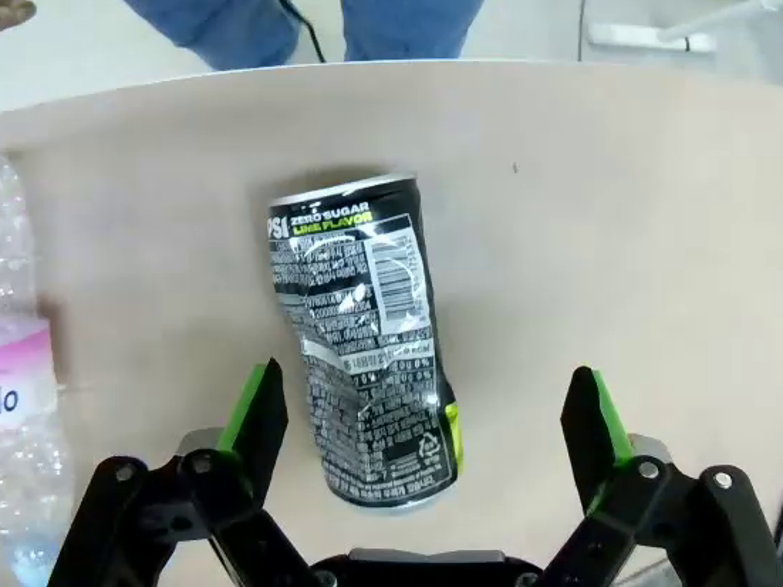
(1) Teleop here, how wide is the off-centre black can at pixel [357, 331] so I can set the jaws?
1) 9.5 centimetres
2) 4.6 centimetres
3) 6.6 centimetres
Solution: 2
